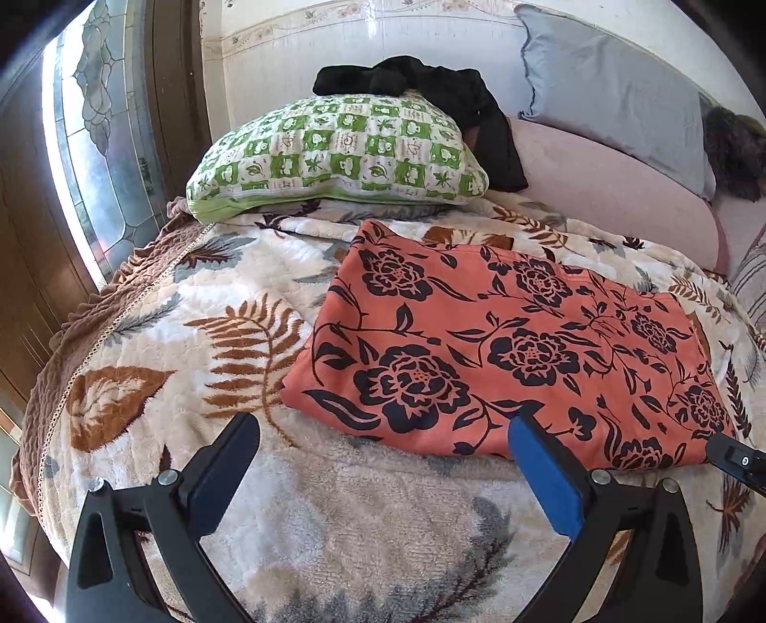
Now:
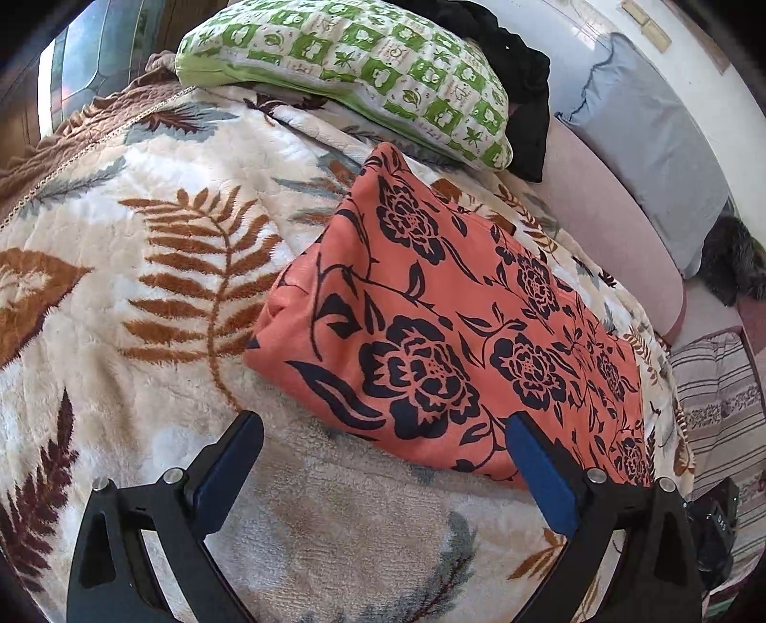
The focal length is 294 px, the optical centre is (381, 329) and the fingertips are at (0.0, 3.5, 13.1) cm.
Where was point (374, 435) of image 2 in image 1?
[377, 434]
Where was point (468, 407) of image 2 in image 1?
[457, 398]
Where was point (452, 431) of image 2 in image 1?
[443, 420]
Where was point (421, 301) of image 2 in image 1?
[410, 331]
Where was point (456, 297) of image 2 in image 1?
[447, 319]
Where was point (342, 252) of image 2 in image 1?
[328, 315]
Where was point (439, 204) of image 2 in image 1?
[427, 251]
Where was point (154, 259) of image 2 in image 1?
[219, 356]
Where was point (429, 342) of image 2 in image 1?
[414, 358]
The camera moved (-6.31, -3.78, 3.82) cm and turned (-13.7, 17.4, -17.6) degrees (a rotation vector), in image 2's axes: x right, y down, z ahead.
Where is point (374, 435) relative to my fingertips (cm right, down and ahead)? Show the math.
Match in image 1: (377, 434)
Lens distortion: small
With the camera's turn undone = (377, 434) rotated by (13.7, -17.4, 17.6) degrees = (266, 344)
Disparity in x = 266 - 374 = -108 px
Pixels from centre = 266 - 381 = -115 px
Depth = (focal length * move right - pixels from centre * move ahead) / disparity = (294 * (-6.31) - (-115) * 3.82) / (-108) = (-1855.14 - (-439.3)) / (-108) = -1415.84 / (-108) = 13.1 cm
Right of the camera ≈ -0.4 cm
Down from the camera ≈ 4.9 cm
From the fingertips = (right, down, depth) - fingertips = (-0.4, 4.9, 13.1) - (0.0, 3.5, 13.1) = (-0.4, 1.4, 0.0) cm
Would closing now pinch that exact spot? maybe
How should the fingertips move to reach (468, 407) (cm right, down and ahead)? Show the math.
Match in image 1: (457, 398)
Lens distortion: small
With the camera's turn undone = (457, 398) rotated by (13.7, -17.4, 17.6) degrees = (354, 332)
Disparity in x = 354 - 468 = -114 px
Pixels from centre = 354 - 381 = -27 px
Depth = (focal length * move right - pixels from centre * move ahead) / disparity = (294 * (-6.31) - (-27) * 3.82) / (-114) = (-1855.14 - (-103.14)) / (-114) = -1752 / (-114) = 15.4 cm
Right of the camera ≈ 4.8 cm
Down from the camera ≈ 4.3 cm
From the fingertips = (right, down, depth) - fingertips = (4.8, 4.3, 15.4) - (0.0, 3.5, 13.1) = (4.8, 0.8, 2.3) cm
Would closing now pinch that exact spot? no
